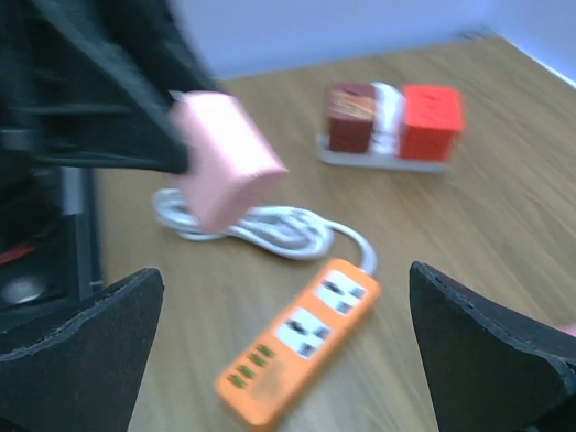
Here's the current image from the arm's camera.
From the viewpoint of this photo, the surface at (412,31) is 31.0 inches away.
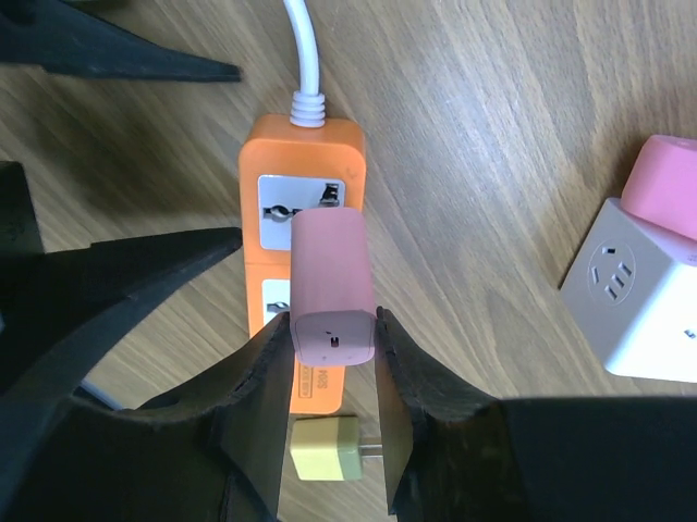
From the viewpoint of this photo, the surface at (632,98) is 6.9 inches away.
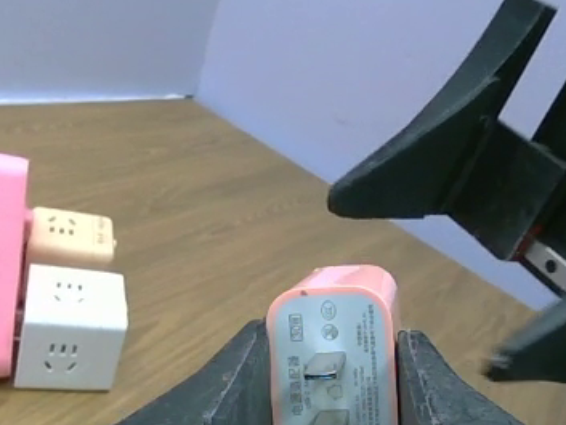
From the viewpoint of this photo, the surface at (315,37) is 35.8 inches away.
